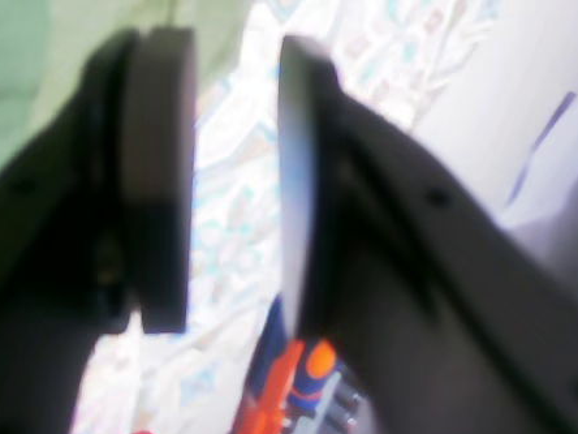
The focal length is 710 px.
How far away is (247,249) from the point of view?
34.6cm

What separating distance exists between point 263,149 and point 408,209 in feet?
0.760

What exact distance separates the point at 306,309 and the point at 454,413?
0.104ft

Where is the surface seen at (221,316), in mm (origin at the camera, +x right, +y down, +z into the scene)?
(-35, 48, 364)

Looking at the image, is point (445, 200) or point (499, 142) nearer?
point (445, 200)

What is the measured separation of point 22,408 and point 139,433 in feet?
1.007

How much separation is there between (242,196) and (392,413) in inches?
9.19

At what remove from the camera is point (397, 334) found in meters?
0.083

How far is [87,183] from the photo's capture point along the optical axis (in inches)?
3.40

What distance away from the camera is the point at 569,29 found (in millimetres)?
529

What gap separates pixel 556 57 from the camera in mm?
541

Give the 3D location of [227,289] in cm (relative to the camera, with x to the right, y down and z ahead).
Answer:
(-3.1, 3.5, 35.4)

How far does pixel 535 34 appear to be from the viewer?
47.9 centimetres

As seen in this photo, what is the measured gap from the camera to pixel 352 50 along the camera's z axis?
1.037 ft

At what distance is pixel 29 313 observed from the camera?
0.073 m

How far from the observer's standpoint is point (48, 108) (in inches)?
7.78

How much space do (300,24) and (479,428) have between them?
22.9 centimetres

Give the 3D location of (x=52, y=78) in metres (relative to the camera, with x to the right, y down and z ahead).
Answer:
(-0.067, -0.039, 0.192)

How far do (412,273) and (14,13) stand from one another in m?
0.137
